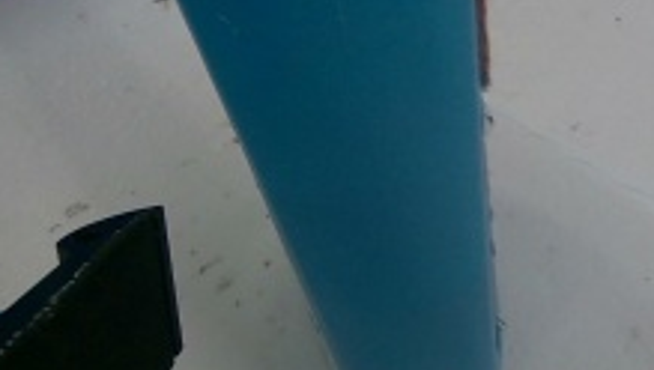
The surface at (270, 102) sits 10 cm from the camera.
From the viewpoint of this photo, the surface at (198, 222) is 24 cm away.
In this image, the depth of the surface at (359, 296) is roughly 13 cm.
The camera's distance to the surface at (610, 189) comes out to 21 cm.
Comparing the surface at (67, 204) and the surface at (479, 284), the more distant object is the surface at (67, 204).
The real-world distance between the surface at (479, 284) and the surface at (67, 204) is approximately 18 cm.
